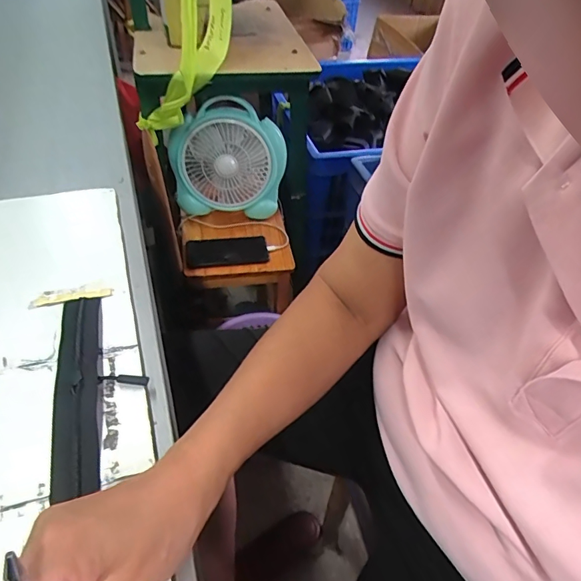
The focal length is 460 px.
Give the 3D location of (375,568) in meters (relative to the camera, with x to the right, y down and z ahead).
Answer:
(0.084, 0.275, 0.454)

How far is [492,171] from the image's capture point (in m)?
0.238

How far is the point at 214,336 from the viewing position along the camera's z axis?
0.594m

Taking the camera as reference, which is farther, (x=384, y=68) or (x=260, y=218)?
(x=384, y=68)

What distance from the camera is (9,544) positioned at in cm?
28.2

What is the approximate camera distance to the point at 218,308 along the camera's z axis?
1.378 m

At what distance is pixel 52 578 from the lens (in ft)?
0.701

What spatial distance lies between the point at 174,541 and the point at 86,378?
15.9 centimetres

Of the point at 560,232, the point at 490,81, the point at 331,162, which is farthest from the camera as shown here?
the point at 331,162

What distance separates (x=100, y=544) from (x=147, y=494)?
0.111 ft

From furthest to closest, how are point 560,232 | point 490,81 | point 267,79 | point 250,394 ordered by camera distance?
point 267,79, point 250,394, point 490,81, point 560,232

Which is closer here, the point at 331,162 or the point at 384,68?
the point at 331,162

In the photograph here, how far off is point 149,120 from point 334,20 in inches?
48.60

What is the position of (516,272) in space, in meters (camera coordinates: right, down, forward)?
(0.121, -0.009, 0.245)

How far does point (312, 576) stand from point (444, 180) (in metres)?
0.904

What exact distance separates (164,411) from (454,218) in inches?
10.37

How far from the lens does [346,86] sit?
4.778ft

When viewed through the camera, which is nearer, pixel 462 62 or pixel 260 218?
pixel 462 62

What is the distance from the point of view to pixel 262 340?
1.225 feet

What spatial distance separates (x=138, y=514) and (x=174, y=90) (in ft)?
2.490

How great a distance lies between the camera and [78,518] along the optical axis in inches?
9.19

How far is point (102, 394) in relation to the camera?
0.358 m

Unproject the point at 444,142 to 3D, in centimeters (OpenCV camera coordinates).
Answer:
(8.4, -8.1, 25.0)
